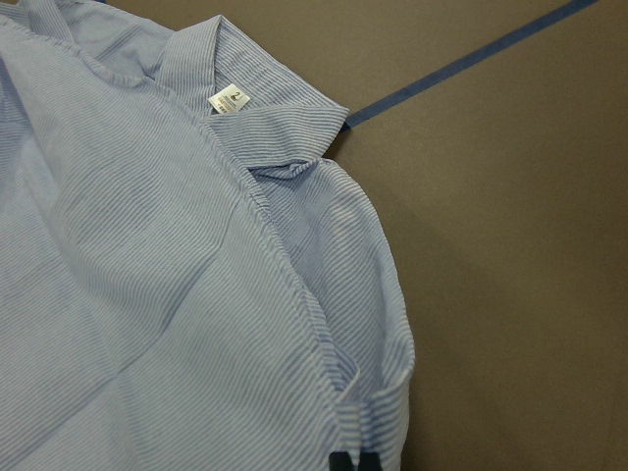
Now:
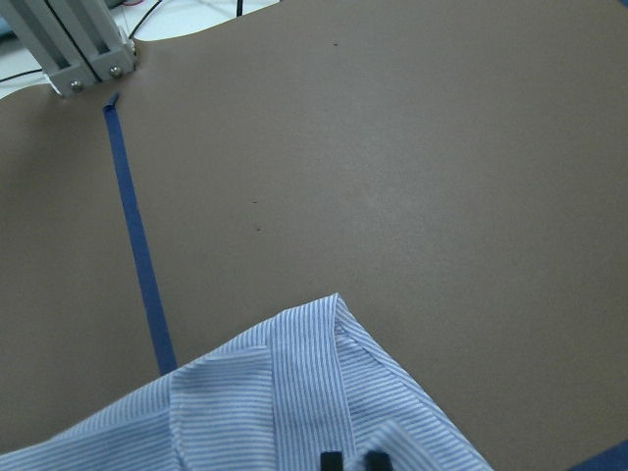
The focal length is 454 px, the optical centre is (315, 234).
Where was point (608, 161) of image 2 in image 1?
out of view
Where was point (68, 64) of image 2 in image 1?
out of view
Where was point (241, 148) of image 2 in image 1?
out of view
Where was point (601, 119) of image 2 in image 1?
out of view
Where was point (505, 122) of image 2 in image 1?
out of view
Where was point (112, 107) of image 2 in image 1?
out of view
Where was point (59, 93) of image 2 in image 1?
out of view
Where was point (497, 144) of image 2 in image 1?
out of view
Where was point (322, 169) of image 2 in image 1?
out of view
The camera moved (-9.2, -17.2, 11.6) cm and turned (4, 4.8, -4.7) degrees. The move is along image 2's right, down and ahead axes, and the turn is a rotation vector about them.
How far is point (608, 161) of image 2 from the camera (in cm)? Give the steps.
In image 1: out of view, so can't triangulate
Estimated depth ≈ 27.7 cm
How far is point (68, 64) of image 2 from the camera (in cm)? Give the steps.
In image 1: out of view, so can't triangulate
Estimated depth ≈ 34.9 cm
